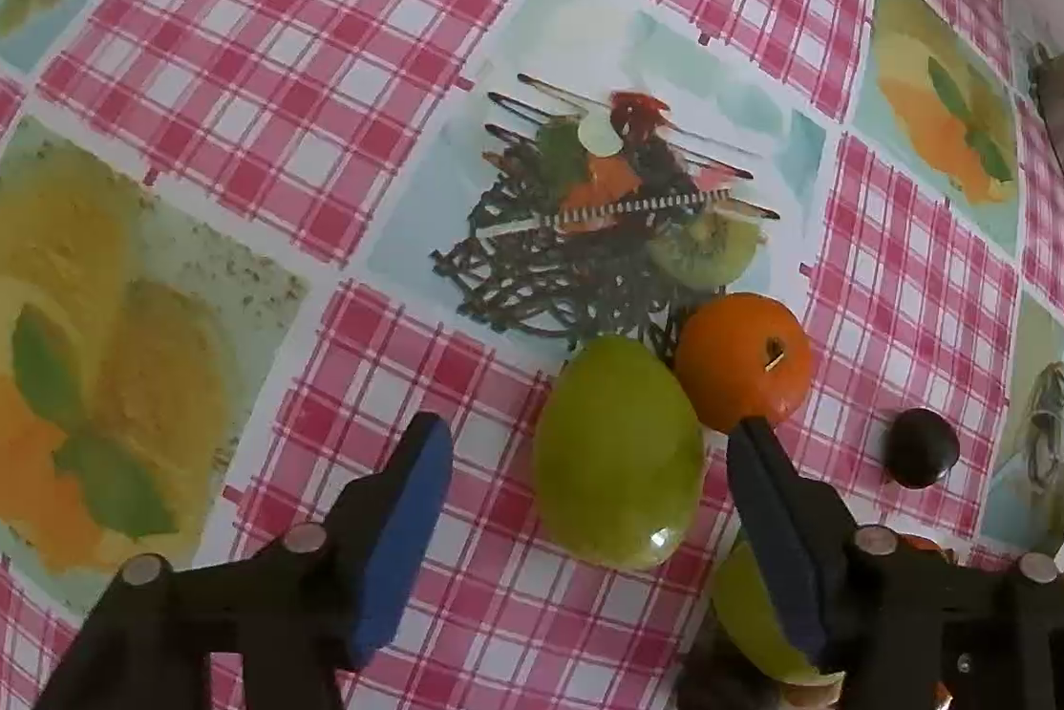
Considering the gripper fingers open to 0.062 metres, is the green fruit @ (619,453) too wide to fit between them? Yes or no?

no

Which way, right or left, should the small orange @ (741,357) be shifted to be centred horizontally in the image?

left

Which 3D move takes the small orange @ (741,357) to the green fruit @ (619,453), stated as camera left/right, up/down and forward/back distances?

left 0.030 metres / down 0.016 metres / back 0.020 metres

